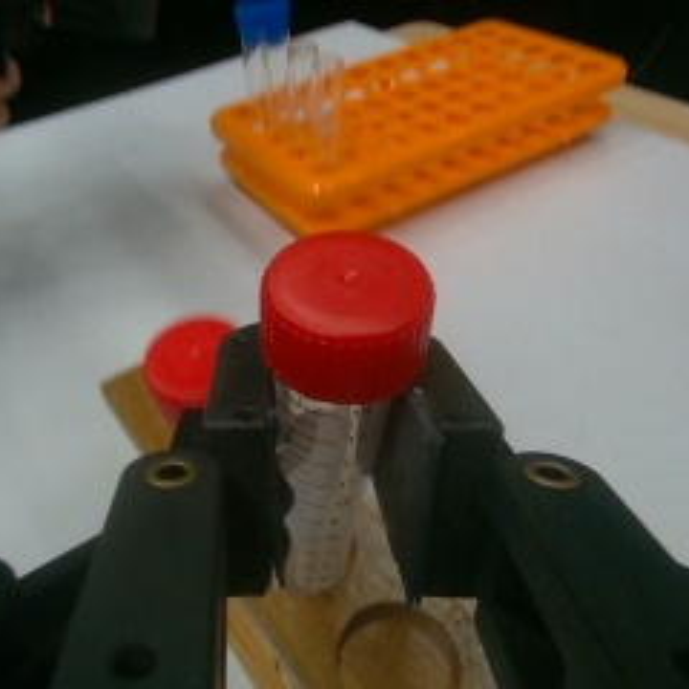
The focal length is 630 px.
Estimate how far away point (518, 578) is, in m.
0.069
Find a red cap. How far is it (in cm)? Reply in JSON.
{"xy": [345, 288], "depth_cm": 7.9}
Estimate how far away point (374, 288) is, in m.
0.079
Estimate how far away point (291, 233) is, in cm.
36.4
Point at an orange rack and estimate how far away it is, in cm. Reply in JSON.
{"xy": [472, 101], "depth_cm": 37.3}
